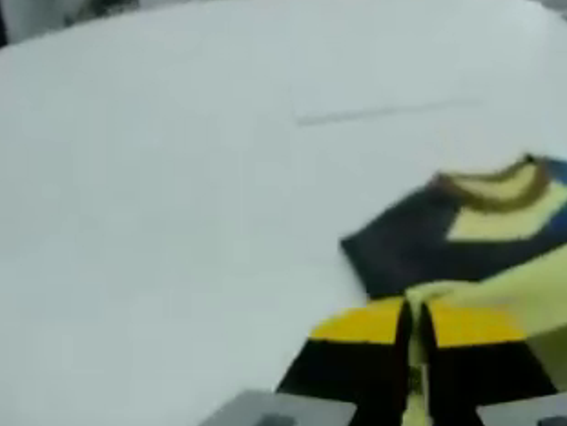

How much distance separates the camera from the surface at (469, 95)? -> About 47.4 cm.
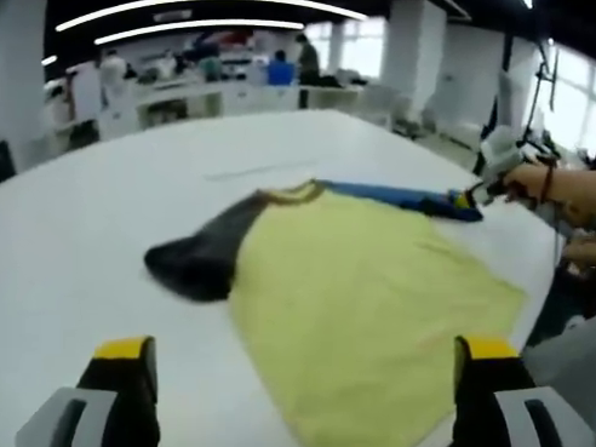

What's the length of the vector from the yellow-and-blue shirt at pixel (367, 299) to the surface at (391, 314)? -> About 3.3 cm.
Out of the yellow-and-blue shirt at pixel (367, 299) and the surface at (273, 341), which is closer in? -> The surface at (273, 341).
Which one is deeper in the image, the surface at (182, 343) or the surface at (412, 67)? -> The surface at (412, 67).
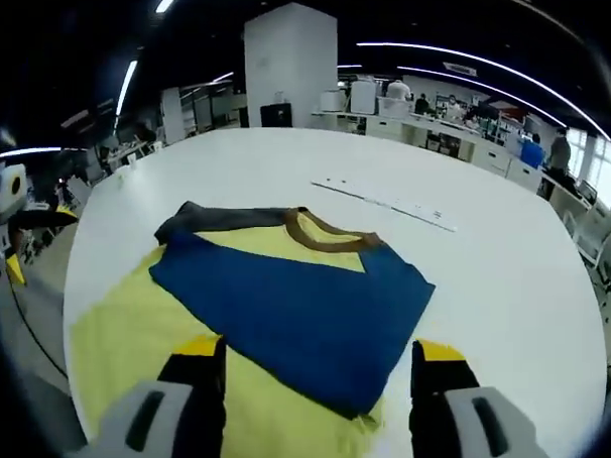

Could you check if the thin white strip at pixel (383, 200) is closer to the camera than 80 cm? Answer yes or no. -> Yes.
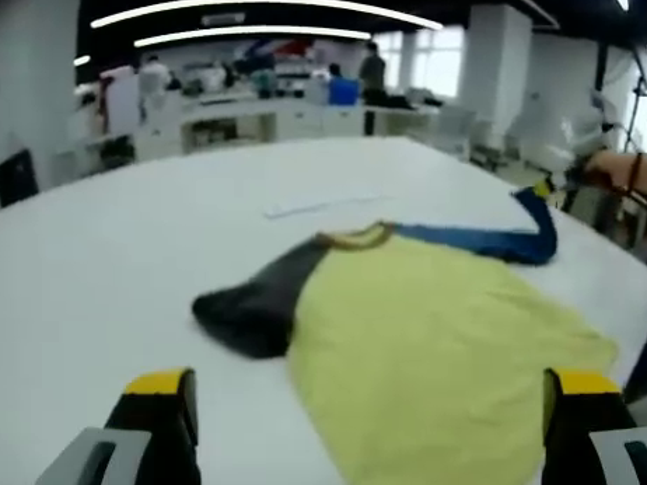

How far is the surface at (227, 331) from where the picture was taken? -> About 29.6 cm.
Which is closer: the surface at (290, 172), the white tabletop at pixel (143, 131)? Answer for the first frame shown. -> The surface at (290, 172).
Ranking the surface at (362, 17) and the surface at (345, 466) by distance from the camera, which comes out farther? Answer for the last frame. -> The surface at (362, 17).
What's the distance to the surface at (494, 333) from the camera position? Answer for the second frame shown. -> About 22.7 cm.
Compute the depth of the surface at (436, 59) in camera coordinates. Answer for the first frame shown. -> About 55.7 cm.
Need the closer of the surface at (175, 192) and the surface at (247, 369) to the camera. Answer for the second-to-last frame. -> The surface at (247, 369).
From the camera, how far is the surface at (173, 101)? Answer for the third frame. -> About 443.3 cm.
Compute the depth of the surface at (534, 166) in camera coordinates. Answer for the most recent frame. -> About 359.1 cm.
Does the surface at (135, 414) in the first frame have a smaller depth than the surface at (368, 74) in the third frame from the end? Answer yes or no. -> Yes.
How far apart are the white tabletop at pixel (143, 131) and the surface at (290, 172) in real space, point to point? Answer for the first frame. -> About 22.1 cm.
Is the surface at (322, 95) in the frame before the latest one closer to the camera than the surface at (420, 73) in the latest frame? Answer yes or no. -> Yes.
